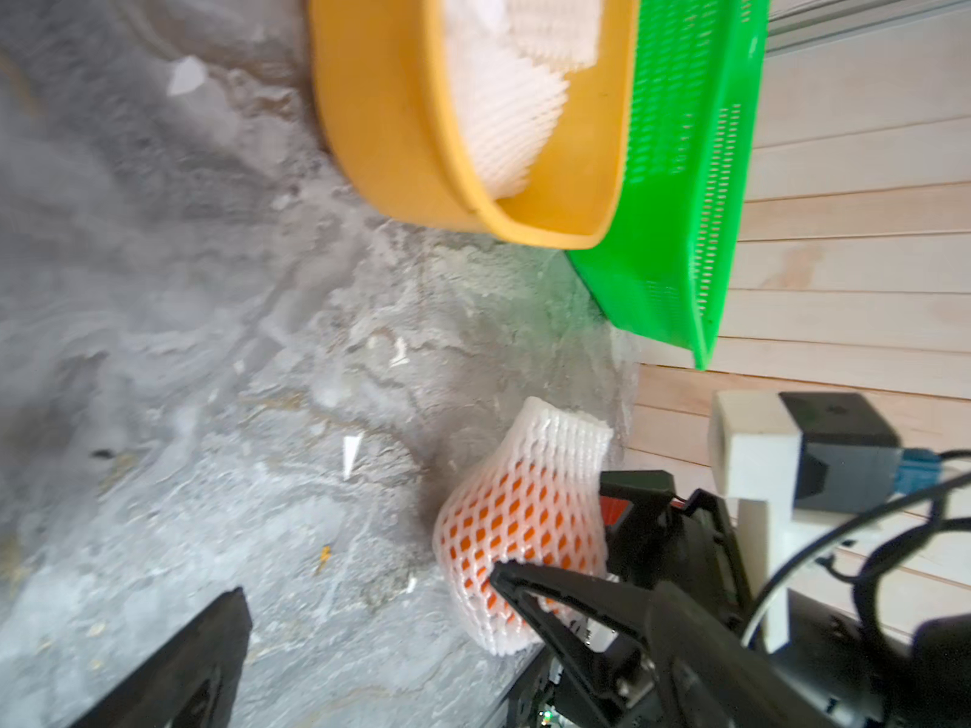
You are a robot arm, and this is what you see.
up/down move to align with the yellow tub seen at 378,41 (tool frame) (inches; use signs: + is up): 4.4
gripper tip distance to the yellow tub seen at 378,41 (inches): 5.3
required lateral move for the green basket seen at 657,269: right
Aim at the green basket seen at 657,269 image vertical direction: up
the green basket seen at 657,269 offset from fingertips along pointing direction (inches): 8.3
